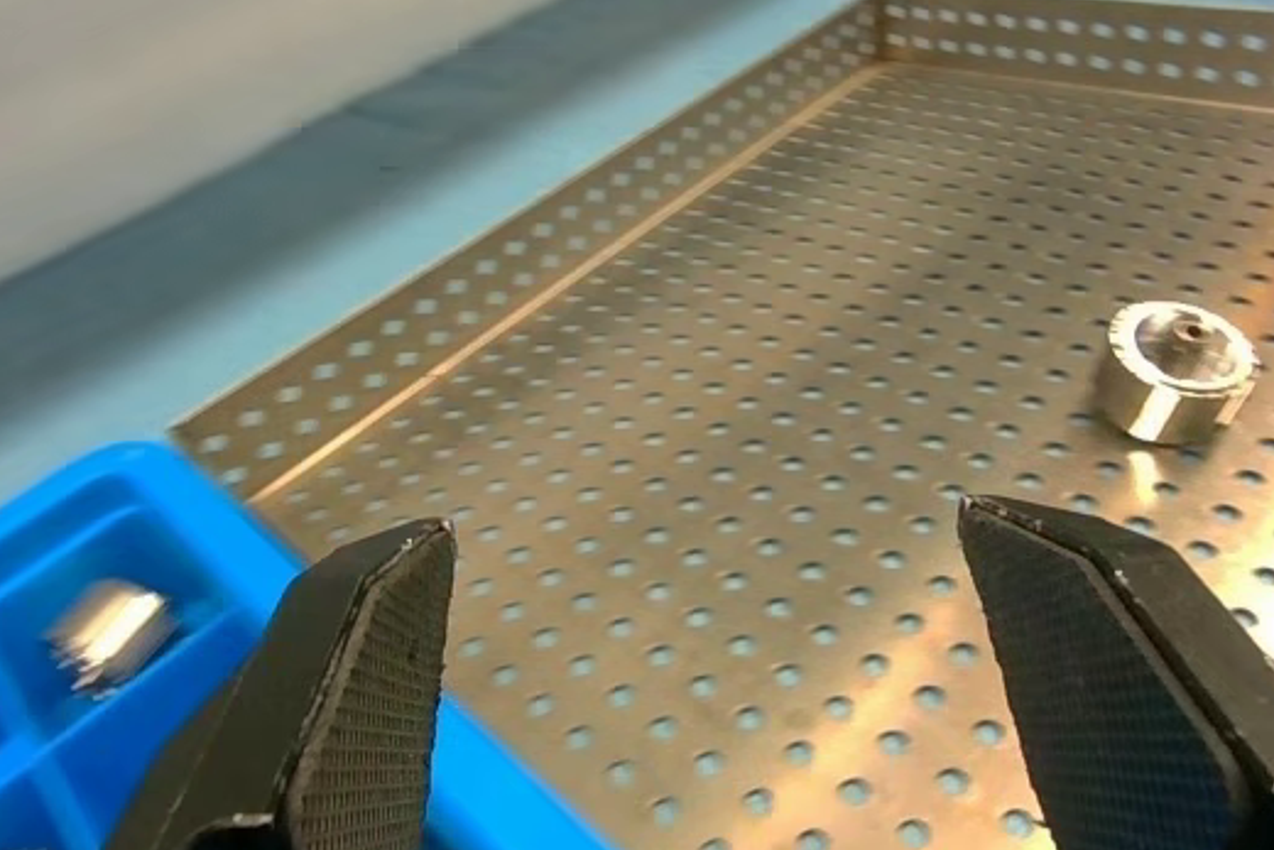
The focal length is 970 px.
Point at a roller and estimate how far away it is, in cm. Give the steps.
Location: (1177, 366)
Edge pixels: (1155, 444), (1195, 308)
Size in the image = √((1195 − 1155)² + (444 − 308)²) = 142 px
Real size ≈ 4.0 cm
Distance = focal length × real size / size in the image = 970 × 4.0 / 142 = 27.3 cm
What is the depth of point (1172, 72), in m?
0.402
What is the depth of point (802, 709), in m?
0.221
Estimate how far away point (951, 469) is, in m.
0.266
